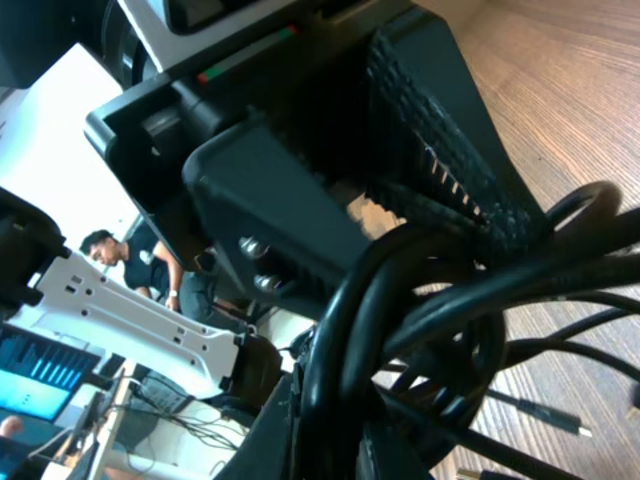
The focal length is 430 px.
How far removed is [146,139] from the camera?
10.2 centimetres

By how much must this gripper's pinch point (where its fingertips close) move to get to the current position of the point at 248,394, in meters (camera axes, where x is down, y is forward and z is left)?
(0.127, 0.361, 0.077)

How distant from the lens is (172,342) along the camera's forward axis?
418 mm

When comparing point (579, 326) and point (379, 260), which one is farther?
point (579, 326)

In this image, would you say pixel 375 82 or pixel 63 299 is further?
pixel 63 299

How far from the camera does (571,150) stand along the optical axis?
0.430 metres

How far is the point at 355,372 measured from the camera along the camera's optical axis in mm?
82

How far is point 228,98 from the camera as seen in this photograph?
0.097m

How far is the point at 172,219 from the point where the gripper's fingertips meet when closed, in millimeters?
67

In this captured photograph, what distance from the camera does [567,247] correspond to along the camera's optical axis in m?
0.080

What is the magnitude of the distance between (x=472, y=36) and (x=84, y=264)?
689 millimetres

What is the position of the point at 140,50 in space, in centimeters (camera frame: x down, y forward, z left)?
(-5.7, 12.9, 5.3)

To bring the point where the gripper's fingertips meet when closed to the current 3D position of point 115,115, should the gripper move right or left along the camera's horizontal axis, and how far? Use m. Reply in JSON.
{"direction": "left", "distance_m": 0.049}

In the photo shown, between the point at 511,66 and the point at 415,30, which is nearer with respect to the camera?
the point at 415,30

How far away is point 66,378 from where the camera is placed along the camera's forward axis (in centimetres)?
211.8

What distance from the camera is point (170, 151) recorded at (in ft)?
0.338

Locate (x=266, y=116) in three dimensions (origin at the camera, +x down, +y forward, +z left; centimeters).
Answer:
(-2.8, 9.9, 1.2)

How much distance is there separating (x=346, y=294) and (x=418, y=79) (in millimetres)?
56

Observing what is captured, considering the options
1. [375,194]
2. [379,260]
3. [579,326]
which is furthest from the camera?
[579,326]

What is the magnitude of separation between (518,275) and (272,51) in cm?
7.5

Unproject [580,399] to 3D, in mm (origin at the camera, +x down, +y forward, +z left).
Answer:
(117, 309, -191)

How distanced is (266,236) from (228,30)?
0.056 meters

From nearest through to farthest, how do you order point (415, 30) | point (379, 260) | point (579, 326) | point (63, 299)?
point (379, 260), point (415, 30), point (579, 326), point (63, 299)

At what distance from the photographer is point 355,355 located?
0.272ft

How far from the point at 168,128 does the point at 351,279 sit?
0.054 meters

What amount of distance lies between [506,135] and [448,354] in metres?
0.497

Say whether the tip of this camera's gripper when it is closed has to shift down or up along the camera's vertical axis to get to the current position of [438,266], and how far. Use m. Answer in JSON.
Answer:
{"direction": "up", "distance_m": 0.029}
